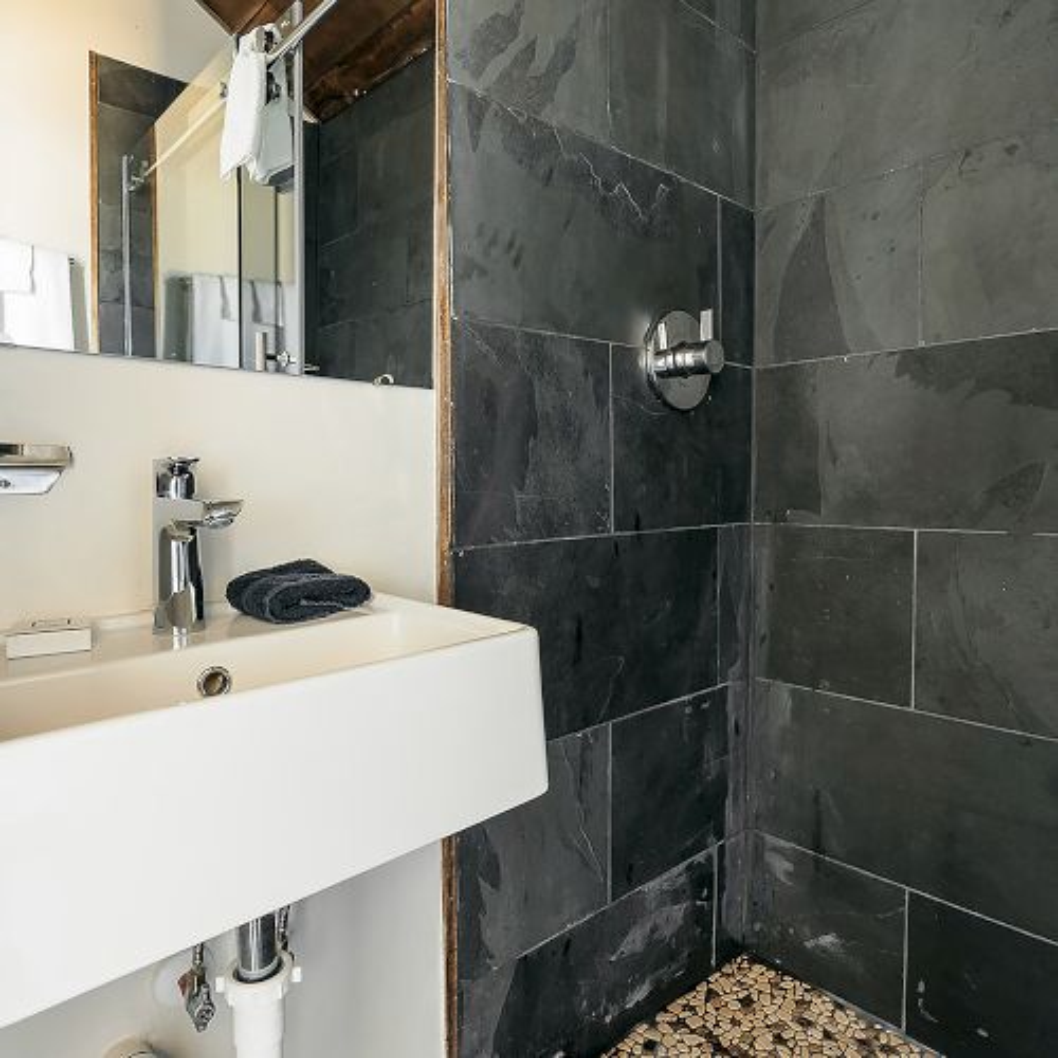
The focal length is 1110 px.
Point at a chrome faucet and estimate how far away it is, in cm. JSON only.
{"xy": [183, 544], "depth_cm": 99.3}
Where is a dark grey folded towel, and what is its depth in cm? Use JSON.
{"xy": [297, 593], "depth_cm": 100.3}
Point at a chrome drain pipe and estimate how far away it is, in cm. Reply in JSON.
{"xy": [259, 951], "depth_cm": 101.4}
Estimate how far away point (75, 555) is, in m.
0.993
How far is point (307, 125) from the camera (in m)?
1.140
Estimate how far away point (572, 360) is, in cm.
133.0
